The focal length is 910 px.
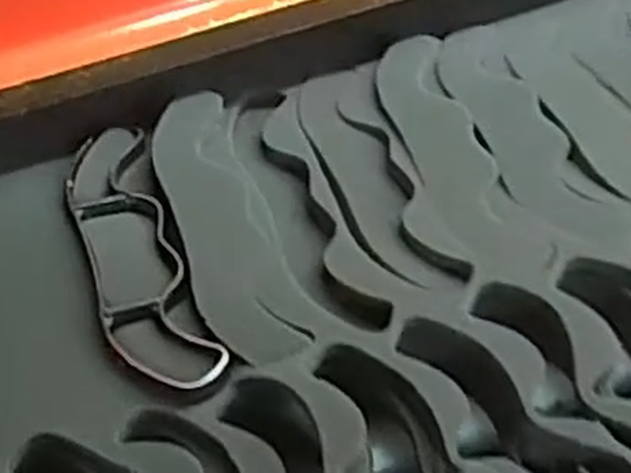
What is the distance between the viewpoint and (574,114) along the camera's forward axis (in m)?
0.609

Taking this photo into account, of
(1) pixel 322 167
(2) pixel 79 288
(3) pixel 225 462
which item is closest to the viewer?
(3) pixel 225 462

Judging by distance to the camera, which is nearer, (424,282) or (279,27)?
(424,282)

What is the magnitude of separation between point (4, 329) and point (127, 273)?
0.077 metres

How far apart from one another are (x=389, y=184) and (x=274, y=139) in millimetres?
85

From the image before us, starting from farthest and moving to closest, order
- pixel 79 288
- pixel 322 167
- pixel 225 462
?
pixel 322 167
pixel 79 288
pixel 225 462

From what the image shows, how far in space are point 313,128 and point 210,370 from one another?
197 millimetres

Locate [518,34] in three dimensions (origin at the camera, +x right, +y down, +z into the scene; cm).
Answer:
(14.5, -14.4, 65.6)

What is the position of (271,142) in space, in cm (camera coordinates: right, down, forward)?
(-2.9, -6.3, 60.4)

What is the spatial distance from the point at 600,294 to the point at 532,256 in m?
0.046

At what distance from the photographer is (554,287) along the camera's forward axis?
0.537 meters

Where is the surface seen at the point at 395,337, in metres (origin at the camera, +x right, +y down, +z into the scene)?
(0.045, 0.057, 0.518)

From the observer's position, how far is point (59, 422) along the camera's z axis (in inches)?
18.95

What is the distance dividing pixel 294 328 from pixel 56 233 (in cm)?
16.6

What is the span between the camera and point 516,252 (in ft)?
1.809

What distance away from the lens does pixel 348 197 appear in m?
0.572

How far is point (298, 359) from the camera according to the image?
0.495 meters

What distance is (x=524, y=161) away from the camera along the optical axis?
0.587m

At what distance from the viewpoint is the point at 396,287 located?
0.532 meters

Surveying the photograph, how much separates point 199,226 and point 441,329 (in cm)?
15.5

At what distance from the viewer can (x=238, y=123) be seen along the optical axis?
61.4 centimetres

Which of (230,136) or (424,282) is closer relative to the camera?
(424,282)
